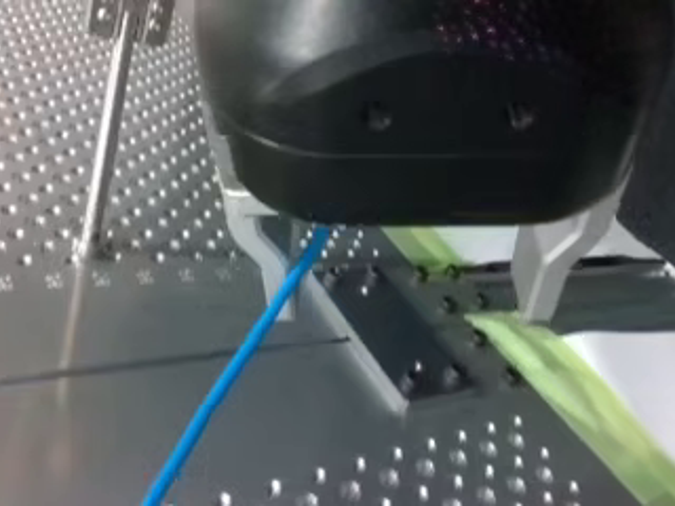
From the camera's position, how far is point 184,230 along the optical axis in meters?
0.355

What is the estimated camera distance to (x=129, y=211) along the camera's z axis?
353 mm

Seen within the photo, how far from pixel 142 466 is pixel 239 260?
143 millimetres

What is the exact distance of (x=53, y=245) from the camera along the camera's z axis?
308mm

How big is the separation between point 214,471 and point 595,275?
0.392m

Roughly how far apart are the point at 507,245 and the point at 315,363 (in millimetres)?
242

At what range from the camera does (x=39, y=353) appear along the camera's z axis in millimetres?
252

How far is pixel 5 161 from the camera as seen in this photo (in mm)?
349

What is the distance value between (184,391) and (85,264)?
8.7cm

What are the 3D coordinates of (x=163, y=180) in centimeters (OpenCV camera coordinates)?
(-10.4, -4.4, 39.1)

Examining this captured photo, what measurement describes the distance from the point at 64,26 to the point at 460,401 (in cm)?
44.1

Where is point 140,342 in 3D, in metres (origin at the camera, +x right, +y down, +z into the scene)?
(-0.084, 0.038, 0.275)

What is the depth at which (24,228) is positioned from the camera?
310 mm

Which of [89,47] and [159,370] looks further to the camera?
[89,47]

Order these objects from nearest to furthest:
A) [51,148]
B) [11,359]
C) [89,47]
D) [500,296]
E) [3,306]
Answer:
[11,359] → [3,306] → [51,148] → [500,296] → [89,47]

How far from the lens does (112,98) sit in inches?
10.79

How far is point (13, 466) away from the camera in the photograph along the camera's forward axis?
0.210m

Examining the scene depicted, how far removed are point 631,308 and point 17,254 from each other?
0.422 metres

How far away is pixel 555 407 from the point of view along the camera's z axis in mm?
337

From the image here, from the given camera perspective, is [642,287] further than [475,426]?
Yes

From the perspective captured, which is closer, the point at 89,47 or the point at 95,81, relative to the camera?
the point at 95,81

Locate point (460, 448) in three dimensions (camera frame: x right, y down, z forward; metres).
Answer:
(0.056, 0.089, 0.287)

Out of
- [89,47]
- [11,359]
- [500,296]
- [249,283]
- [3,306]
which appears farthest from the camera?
[89,47]
